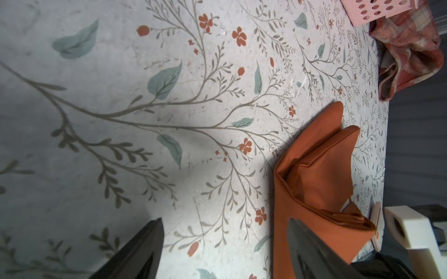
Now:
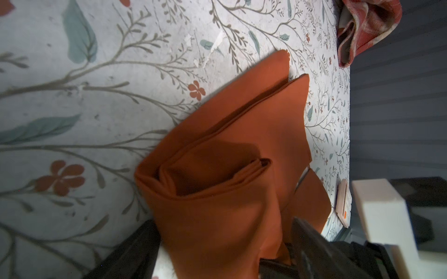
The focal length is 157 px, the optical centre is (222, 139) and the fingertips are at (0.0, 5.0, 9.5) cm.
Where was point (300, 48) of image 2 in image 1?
[349, 85]
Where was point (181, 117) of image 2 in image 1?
[284, 125]
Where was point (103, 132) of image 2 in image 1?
[258, 128]
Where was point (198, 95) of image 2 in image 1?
[292, 113]
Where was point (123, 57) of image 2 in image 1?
[268, 91]
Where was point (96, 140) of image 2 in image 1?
[256, 131]
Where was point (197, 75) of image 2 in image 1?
[293, 102]
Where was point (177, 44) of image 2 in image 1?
[287, 84]
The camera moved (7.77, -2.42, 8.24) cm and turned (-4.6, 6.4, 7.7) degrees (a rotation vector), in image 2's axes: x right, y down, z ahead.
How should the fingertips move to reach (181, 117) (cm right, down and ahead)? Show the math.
Same point in image 1: (284, 125)
Lens distortion: small
With the camera's turn undone = (284, 125) rotated by (4.6, -6.4, -7.7) degrees = (262, 106)
Parallax in x = 262 - 181 = 81 px
Pixels from centre = 262 - 222 = 40 px
Depth = (focal length * move right - pixels from centre * move ahead) / parallax = (157 * 7.77 - 40 * 8.24) / 81 = (1219.89 - 329.6) / 81 = 890.29 / 81 = 11.0 cm
Right of the camera = (x - centre x) * depth / focal length = (181 - 222) * 11.0 / 157 = -2.9 cm
Down from the camera = (y - centre y) * depth / focal length = (117 - 139) * 11.0 / 157 = -1.5 cm
From the fingertips = (right, down, depth) - fingertips = (-2.9, -1.5, 11.0) - (0.0, 5.0, 9.5) = (-2.9, -6.5, 1.5) cm
Would closing now pinch that exact spot? no
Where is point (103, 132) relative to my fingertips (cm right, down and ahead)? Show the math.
Same point in image 1: (258, 128)
Lens distortion: small
With the camera's turn undone = (258, 128) rotated by (4.6, -6.4, -7.7) degrees = (238, 112)
Parallax in x = 238 - 103 = 135 px
Pixels from centre = 238 - 222 = 16 px
Depth = (focal length * move right - pixels from centre * move ahead) / parallax = (157 * 7.77 - 16 * 8.24) / 135 = (1219.89 - 131.84) / 135 = 1088.05 / 135 = 8.1 cm
Right of the camera = (x - centre x) * depth / focal length = (103 - 222) * 8.1 / 157 = -6.1 cm
Down from the camera = (y - centre y) * depth / focal length = (132 - 139) * 8.1 / 157 = -0.4 cm
From the fingertips = (right, down, depth) - fingertips = (-6.1, -0.4, 8.1) - (0.0, 5.0, 9.5) = (-6.1, -5.4, -1.4) cm
Would closing now pinch that exact spot? no
